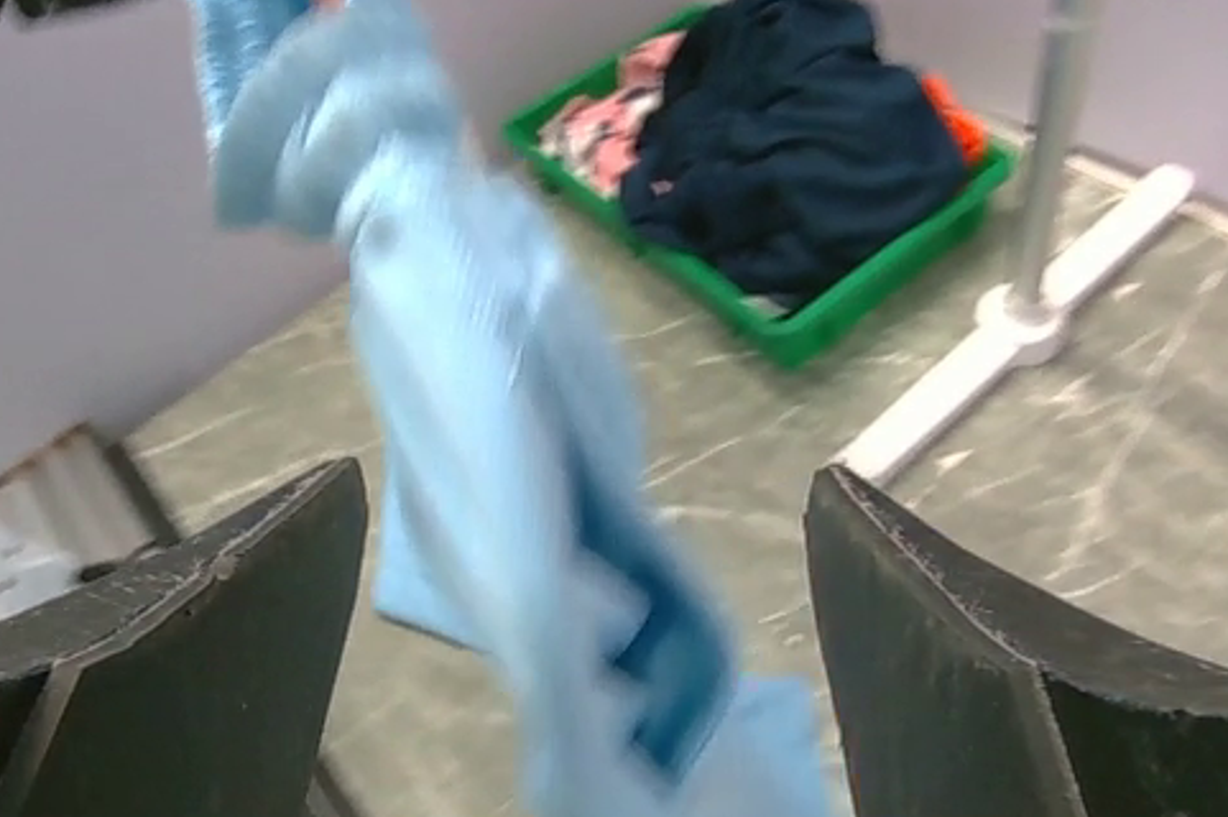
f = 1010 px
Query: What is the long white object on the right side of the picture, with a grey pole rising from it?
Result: It looks like the base of a stand or rack.
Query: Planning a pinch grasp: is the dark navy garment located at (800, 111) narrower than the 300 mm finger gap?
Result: Yes.
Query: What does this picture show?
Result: A light blue piece of fabric hangs in front of a gripper's two dark jaws, with a green bin of clothes and a white stand base on a marbled grey-green surface behind it.
